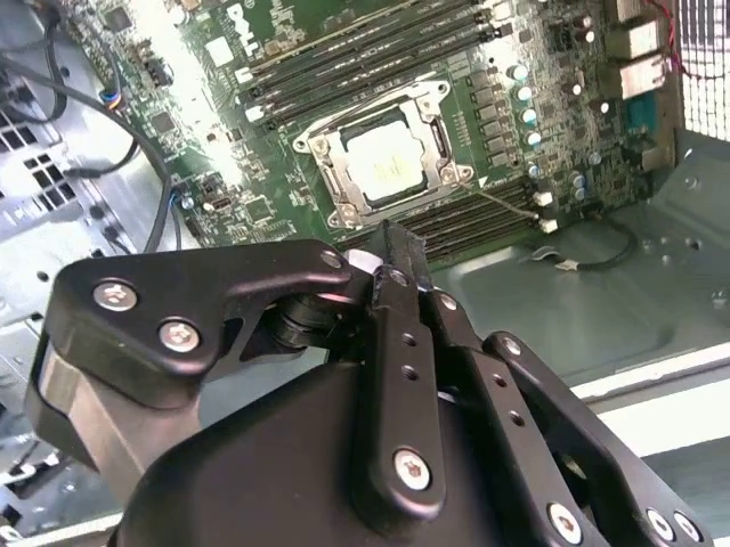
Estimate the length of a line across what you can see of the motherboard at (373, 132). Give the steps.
Actual size: about 32.4 cm
Edge pixels: (145, 132), (670, 132)
Apparent size = 670 - 145 = 525 px
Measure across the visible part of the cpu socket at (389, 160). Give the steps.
Actual size: about 7.6 cm
Edge pixels: (365, 101), (409, 209)
Apparent size = sqrt((409 - 365)^2 + (209 - 101)^2) = 117 px
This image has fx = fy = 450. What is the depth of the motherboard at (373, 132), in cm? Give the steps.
Depth = focal length * actual size / apparent size = 450 * 32.4 / 525 = 27.8 cm
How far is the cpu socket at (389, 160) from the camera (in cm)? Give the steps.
Depth = focal length * actual size / apparent size = 450 * 7.6 / 117 = 29.2 cm
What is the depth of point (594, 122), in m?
0.287
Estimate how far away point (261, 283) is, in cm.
9.3
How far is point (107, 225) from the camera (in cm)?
33.0
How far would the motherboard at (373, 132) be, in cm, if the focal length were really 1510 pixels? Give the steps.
Depth = focal length * actual size / apparent size = 1510 * 32.4 / 525 = 93.2 cm
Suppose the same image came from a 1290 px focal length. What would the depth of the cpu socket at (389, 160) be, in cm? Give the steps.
Depth = focal length * actual size / apparent size = 1290 * 7.6 / 117 = 83.8 cm
